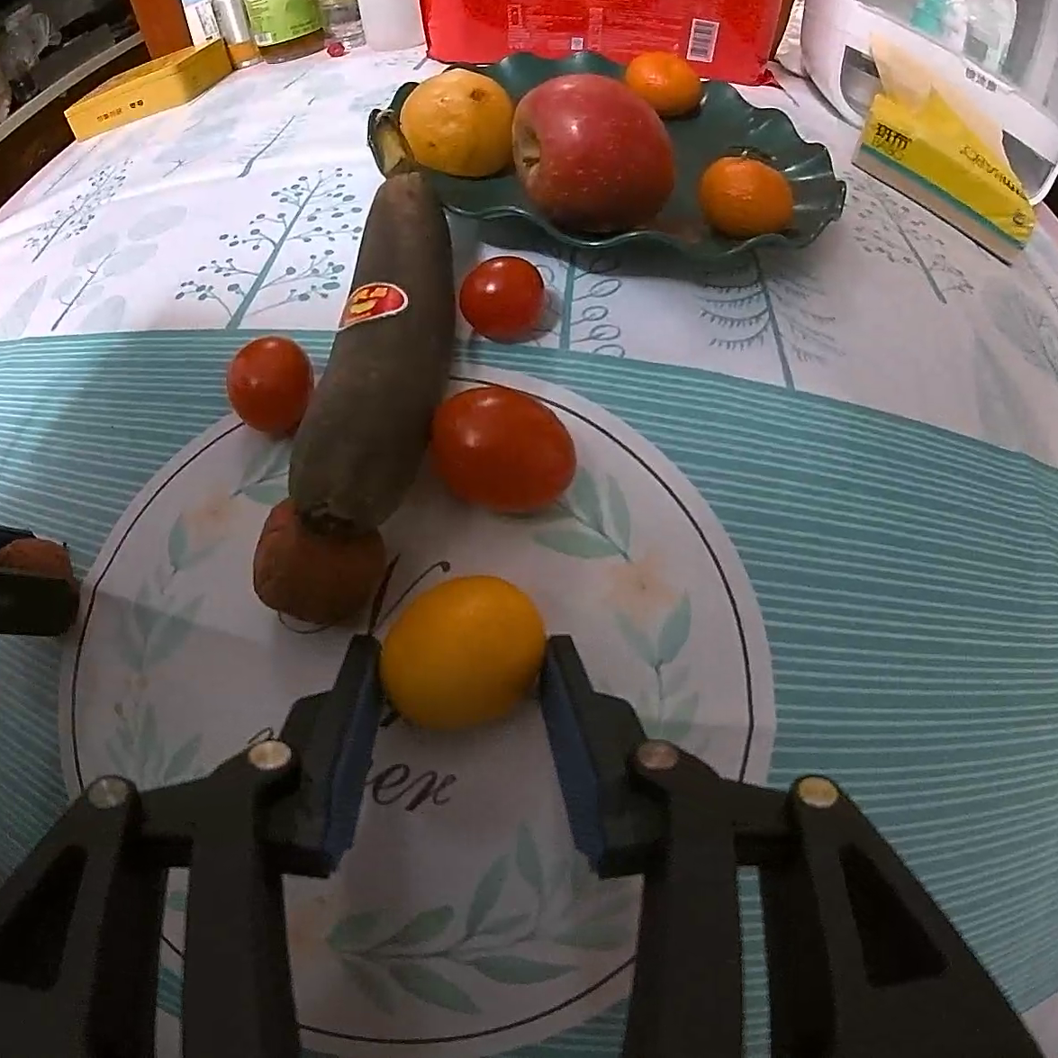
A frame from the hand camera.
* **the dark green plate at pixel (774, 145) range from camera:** 8.7 inches
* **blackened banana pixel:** (383, 375)
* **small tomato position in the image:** (270, 384)
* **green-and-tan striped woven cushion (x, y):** not in frame
